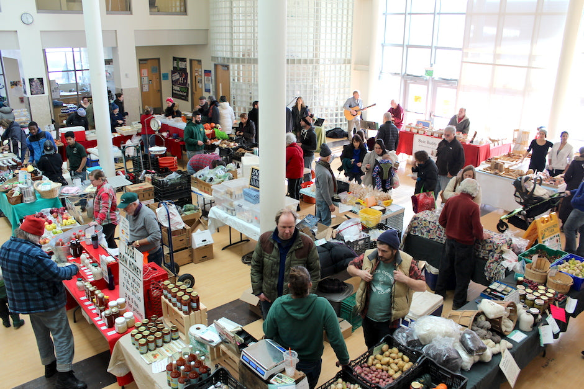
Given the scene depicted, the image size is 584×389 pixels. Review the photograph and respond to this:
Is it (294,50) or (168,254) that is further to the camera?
(294,50)

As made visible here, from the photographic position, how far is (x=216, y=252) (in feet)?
25.8

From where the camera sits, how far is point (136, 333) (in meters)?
4.36

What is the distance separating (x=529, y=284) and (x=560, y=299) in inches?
13.0

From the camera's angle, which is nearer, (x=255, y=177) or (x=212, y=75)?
(x=255, y=177)

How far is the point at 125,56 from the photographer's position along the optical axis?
591 inches

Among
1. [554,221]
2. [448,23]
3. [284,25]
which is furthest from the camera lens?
[448,23]

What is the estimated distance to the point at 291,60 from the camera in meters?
14.6

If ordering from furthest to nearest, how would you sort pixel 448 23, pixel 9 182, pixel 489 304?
1. pixel 448 23
2. pixel 9 182
3. pixel 489 304

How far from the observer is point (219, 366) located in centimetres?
377

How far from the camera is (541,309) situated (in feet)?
15.7

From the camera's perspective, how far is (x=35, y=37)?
13125 mm

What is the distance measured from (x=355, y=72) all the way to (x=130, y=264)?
13172 mm

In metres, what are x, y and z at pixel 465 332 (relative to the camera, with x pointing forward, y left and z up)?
(4.14, -1.55, -1.24)

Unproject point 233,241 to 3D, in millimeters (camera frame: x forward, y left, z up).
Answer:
(8211, 1028, -836)

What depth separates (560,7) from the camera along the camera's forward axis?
436 inches

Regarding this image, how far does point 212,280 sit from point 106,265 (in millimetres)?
1955

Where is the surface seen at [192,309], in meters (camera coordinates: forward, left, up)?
(4.50, 0.96, -1.12)

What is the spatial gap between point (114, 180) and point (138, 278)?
14.3 ft

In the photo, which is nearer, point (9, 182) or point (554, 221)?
point (554, 221)

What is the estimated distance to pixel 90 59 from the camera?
9500 millimetres

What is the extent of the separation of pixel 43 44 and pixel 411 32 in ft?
36.8

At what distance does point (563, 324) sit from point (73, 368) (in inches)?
215
